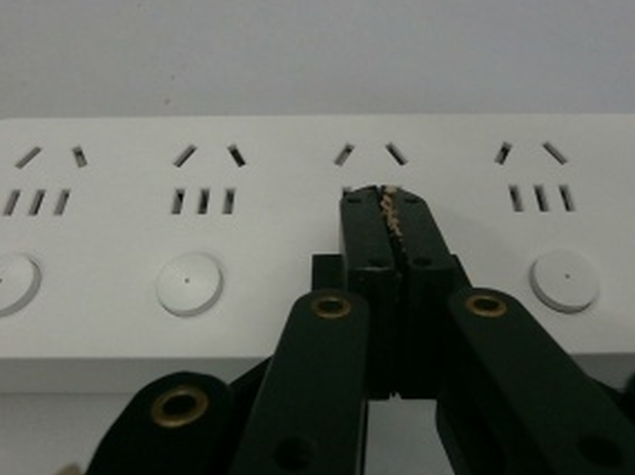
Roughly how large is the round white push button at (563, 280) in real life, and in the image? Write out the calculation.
Physical size ≈ 1.5 cm
Edge pixels: (531, 280), (598, 280)
Size in pixels = 598 − 531 = 67 px
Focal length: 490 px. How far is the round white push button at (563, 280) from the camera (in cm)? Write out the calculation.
Depth = focal length × physical size / size in pixels = 490 × 1.5 / 67 = 11.0 cm
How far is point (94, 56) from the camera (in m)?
0.193
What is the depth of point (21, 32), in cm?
20.2
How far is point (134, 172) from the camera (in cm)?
12.4
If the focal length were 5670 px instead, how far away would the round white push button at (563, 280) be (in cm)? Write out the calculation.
Depth = focal length × physical size / size in pixels = 5670 × 1.5 / 67 = 126.9 cm
